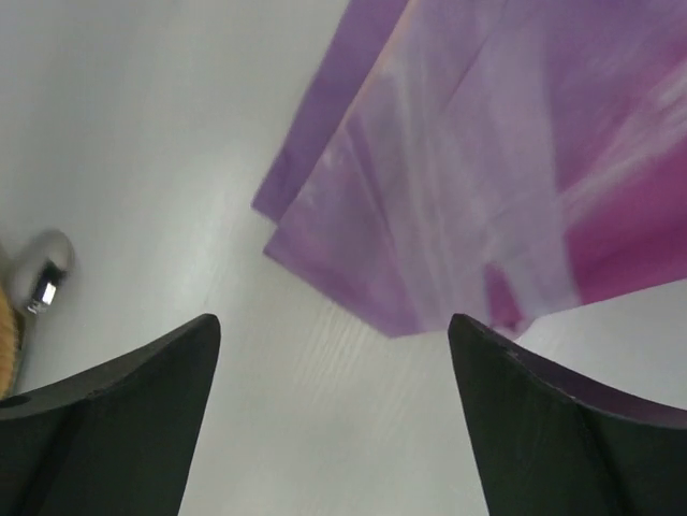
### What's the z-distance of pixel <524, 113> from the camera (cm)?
23.8cm.

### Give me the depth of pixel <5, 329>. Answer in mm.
311mm.

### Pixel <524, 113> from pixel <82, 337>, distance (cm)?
34.4cm.

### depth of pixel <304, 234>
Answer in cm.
27.3cm.

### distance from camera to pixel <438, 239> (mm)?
256mm.

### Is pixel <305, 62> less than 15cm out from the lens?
No.

